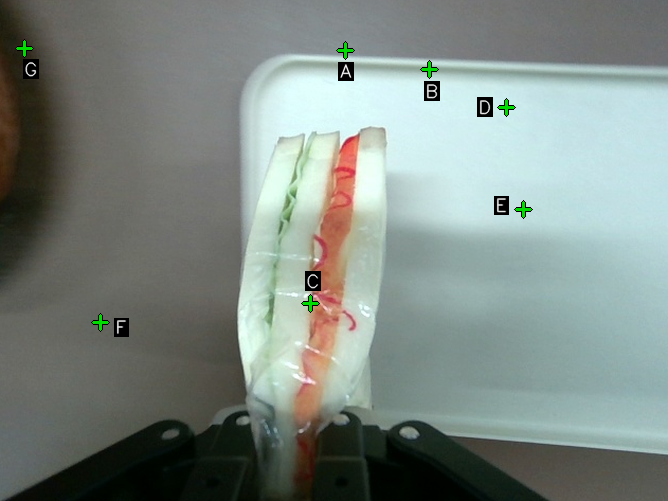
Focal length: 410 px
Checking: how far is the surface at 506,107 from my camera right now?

264 mm

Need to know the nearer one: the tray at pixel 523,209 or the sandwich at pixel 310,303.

The sandwich

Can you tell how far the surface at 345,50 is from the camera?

264 mm

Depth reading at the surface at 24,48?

278 mm

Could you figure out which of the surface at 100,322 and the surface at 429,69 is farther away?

The surface at 100,322

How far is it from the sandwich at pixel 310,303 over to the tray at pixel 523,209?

210 mm

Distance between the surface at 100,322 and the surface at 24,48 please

201 mm

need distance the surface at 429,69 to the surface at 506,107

55 mm

